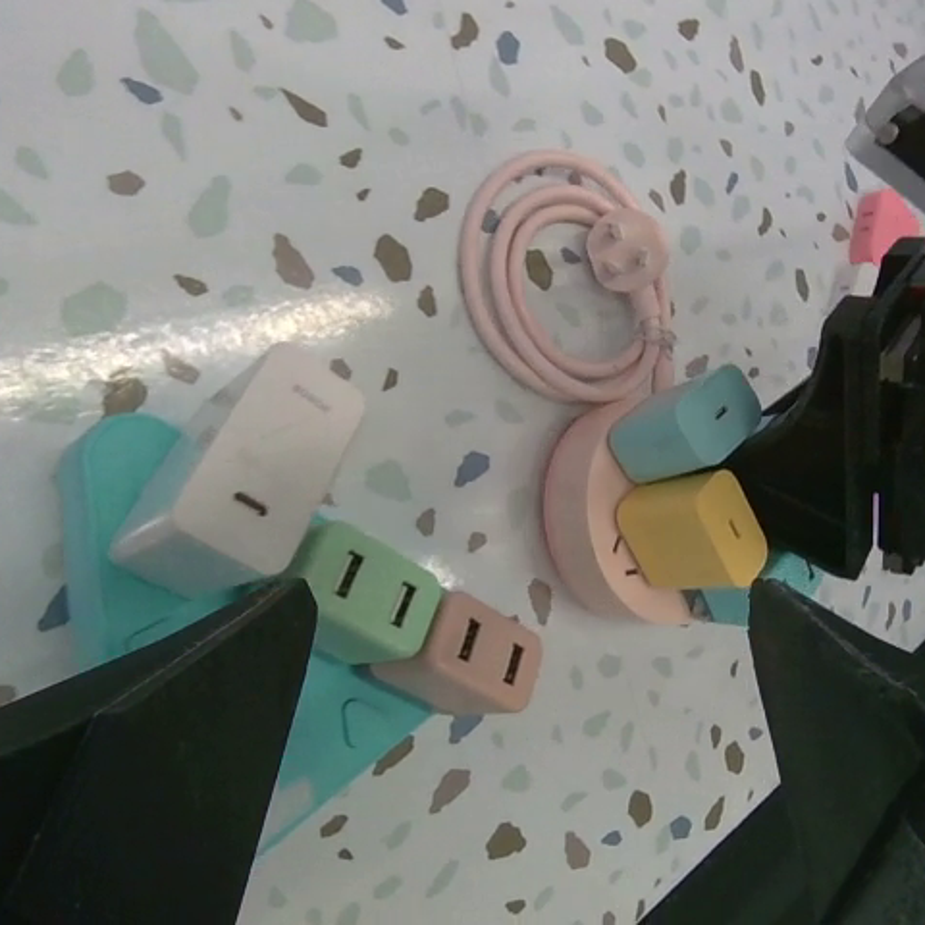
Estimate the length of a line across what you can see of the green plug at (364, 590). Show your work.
Physical size: about 3.5 cm
Opposite edges: (328, 654), (389, 547)
Apparent size = sqrt((389 - 328)^2 + (654 - 547)^2) = 123 px
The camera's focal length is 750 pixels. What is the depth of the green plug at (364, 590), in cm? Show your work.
Depth = focal length * physical size / apparent size = 750 * 3.5 / 123 = 21.3 cm
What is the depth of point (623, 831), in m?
0.35
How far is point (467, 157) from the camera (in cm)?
31.5
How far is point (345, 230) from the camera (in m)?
0.28
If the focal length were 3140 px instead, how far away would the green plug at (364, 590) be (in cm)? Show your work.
Depth = focal length * physical size / apparent size = 3140 * 3.5 / 123 = 89.3 cm
